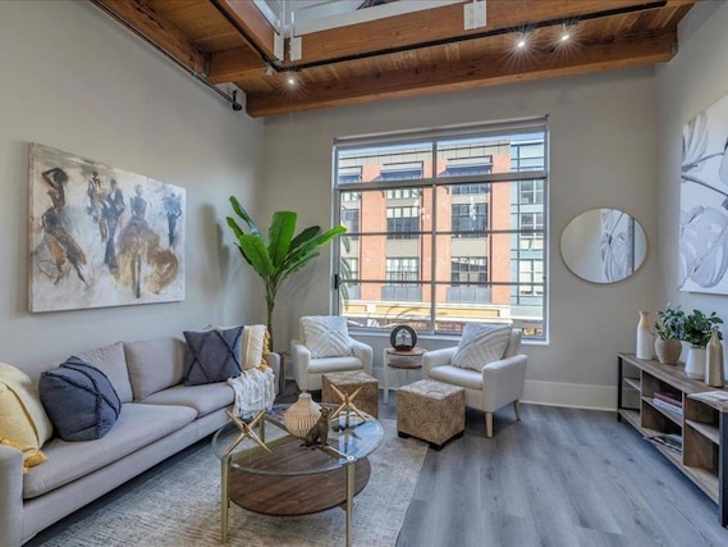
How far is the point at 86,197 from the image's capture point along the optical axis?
9.66 feet

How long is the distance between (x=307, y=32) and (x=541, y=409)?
14.7ft

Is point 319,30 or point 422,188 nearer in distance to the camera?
point 319,30

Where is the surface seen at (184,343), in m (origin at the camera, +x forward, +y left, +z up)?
(3.55, 1.65, -0.65)

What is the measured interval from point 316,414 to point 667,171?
13.4ft

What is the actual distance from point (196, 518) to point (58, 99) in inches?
118

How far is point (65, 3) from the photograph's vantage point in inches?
110

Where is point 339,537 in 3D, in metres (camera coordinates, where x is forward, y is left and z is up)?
(2.08, 0.13, -1.42)

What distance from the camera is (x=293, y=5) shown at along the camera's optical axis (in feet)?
12.5

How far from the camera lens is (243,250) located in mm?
4351

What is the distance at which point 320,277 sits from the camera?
524cm

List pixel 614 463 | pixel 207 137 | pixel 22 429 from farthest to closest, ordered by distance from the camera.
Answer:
pixel 207 137 → pixel 614 463 → pixel 22 429

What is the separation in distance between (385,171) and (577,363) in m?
3.26

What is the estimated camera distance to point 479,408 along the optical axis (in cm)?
347

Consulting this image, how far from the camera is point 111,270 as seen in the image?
3165 mm

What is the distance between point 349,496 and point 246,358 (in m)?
2.06

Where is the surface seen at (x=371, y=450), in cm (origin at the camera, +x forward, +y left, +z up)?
(220, -4, -100)

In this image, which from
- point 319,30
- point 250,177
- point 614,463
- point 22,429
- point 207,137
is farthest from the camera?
point 250,177

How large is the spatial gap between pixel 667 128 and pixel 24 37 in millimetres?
5411

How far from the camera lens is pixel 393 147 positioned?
5150 mm

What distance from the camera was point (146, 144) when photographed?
3517mm

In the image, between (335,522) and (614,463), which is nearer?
(335,522)

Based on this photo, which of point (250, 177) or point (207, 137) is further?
point (250, 177)
